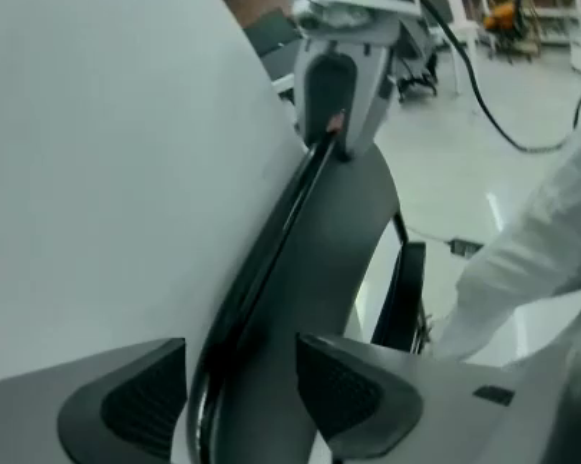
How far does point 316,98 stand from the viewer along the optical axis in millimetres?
206

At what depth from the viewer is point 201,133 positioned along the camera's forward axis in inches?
4.56

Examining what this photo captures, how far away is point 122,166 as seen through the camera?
78 millimetres

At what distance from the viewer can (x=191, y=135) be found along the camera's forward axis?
110 mm

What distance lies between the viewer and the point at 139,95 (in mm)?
83

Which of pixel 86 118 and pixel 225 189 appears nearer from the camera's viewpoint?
pixel 86 118

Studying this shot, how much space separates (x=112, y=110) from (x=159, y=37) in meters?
0.060

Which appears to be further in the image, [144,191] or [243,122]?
[243,122]

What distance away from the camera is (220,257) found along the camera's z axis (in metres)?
0.126

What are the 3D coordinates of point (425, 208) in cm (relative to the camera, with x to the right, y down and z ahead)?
(89.6, -15.2, 138.3)

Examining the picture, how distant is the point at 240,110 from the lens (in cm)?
14.5

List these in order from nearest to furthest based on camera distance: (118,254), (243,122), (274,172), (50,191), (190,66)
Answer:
1. (50,191)
2. (118,254)
3. (190,66)
4. (243,122)
5. (274,172)

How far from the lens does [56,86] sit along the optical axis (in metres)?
0.048

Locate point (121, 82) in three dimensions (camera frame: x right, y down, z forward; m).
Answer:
(-0.080, -0.077, 0.073)

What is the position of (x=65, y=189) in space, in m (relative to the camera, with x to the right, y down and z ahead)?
(-0.089, -0.018, 0.057)

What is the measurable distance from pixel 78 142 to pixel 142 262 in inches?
2.49

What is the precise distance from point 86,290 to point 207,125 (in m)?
0.113

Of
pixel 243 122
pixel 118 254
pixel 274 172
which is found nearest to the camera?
pixel 118 254

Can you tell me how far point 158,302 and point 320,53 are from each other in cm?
24.0

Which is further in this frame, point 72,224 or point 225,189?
point 225,189

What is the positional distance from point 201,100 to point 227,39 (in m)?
0.075

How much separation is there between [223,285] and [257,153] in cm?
10.1

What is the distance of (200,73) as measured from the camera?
0.372 ft
